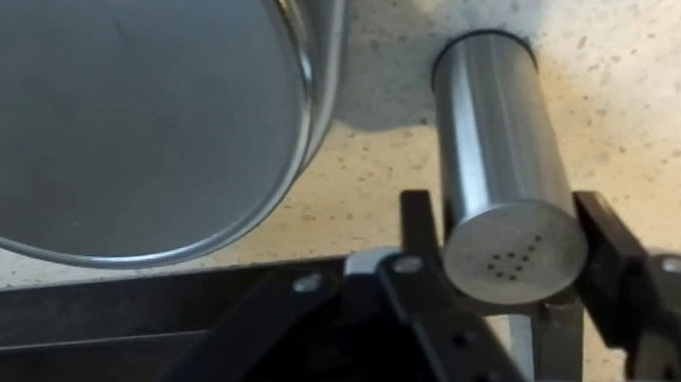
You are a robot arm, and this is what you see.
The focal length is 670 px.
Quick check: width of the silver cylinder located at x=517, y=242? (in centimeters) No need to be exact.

The silver cylinder located at x=517, y=242: about 3 centimeters.

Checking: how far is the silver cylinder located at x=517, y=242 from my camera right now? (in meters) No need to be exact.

I'd say 0.15 meters.

